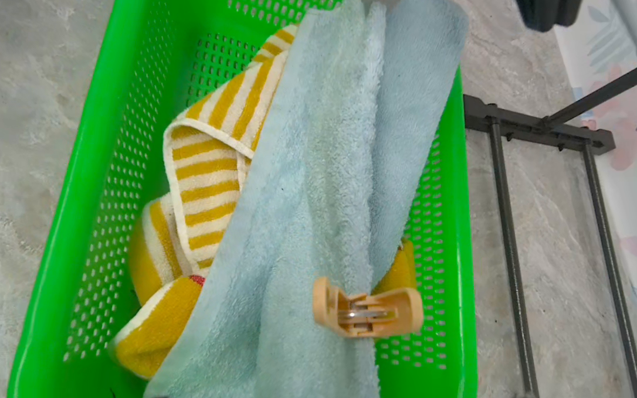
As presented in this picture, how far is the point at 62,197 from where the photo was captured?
203mm

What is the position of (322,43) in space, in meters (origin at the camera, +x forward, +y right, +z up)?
(0.300, 0.004, 0.110)

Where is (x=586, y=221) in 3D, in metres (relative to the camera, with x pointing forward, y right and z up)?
(0.522, 0.376, -0.029)

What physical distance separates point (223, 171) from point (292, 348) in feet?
0.445

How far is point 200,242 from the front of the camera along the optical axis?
275 millimetres

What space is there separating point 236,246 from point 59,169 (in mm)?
146

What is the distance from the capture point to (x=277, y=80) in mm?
298

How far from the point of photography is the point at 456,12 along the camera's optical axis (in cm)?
29.5

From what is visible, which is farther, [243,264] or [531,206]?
[531,206]

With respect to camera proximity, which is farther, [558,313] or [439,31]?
[558,313]

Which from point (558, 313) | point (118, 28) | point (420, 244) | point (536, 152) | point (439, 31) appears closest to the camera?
point (118, 28)

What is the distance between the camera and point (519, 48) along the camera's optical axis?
22.06 inches

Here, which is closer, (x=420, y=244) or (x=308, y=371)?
(x=308, y=371)

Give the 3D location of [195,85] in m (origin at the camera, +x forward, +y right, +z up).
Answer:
(0.344, -0.103, 0.089)

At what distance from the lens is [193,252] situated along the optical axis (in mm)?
277

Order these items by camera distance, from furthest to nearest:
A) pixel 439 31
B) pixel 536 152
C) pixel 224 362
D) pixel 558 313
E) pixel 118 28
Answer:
pixel 536 152, pixel 558 313, pixel 439 31, pixel 224 362, pixel 118 28

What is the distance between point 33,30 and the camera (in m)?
0.314

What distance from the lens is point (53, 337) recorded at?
193 millimetres

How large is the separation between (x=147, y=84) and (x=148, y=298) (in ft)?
0.439

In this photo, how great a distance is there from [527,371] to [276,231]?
323 mm

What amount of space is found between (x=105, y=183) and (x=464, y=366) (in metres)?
0.252

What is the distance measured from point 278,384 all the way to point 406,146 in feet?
0.572

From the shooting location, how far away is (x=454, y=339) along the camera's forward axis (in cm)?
28.0
